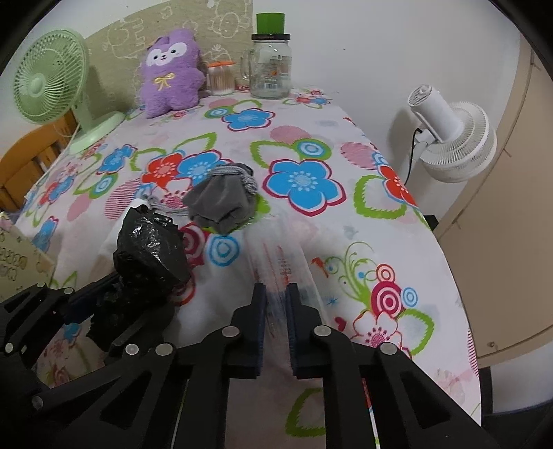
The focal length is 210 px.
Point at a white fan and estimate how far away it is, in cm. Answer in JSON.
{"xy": [446, 150], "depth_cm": 39.6}
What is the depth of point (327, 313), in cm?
13.4
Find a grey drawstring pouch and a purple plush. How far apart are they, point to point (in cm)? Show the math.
Grey drawstring pouch: at (221, 201), depth ≈ 14.6 cm
Purple plush: at (173, 78), depth ≈ 29.5 cm
Offset across the image ≈ 32.6 cm
Depth offset = 29.5 − 14.6 = 14.9 cm
Total distance = √(offset across the image² + depth offset²) = √(32.6² + 14.9²) = 35.8 cm
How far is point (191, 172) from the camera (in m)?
0.219
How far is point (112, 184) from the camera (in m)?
0.215
